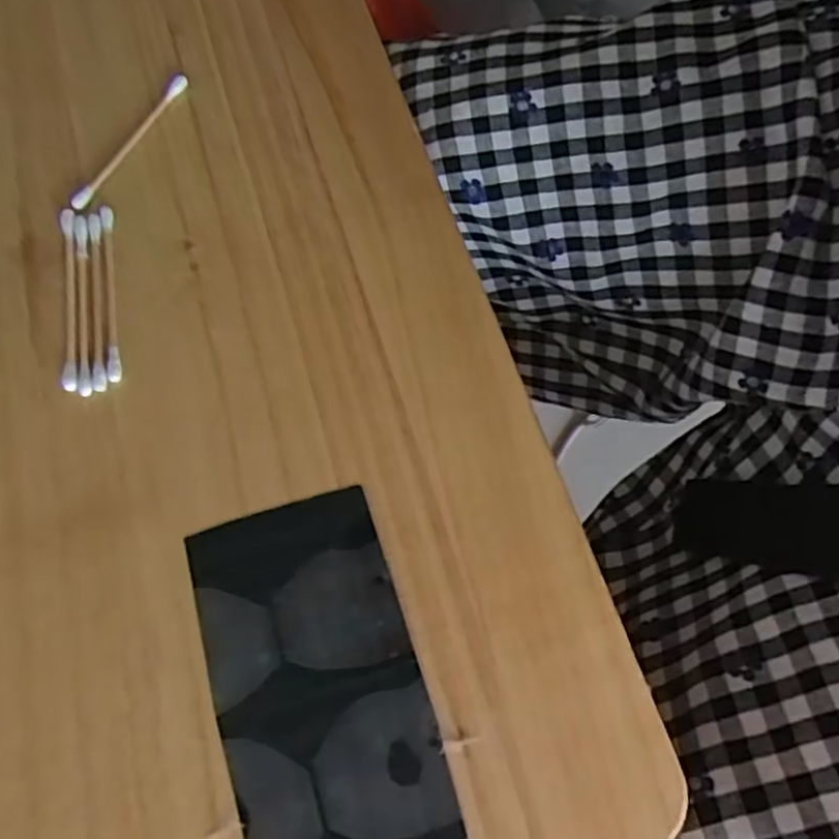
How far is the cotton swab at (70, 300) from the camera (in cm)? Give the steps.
Edge pixels: (67, 207), (69, 393)
Real size ≈ 6.7 cm
Apparent size = sqrt((69 - 67)^2 + (393 - 207)^2) = 186 px
Focal length ≈ 720 px
Depth = focal length * real size / apparent size = 720 * 6.7 / 186 = 25.9 cm
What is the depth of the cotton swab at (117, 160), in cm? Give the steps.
Edge pixels: (186, 76), (72, 209)
Real size ≈ 7.0 cm
Apparent size = sqrt((186 - 72)^2 + (209 - 76)^2) = 175 px
Depth = focal length * real size / apparent size = 720 * 7.0 / 175 = 28.8 cm
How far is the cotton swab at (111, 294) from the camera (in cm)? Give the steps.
Edge pixels: (107, 206), (114, 384)
Real size ≈ 6.4 cm
Apparent size = sqrt((114 - 107)^2 + (384 - 206)^2) = 178 px
Depth = focal length * real size / apparent size = 720 * 6.4 / 178 = 25.9 cm
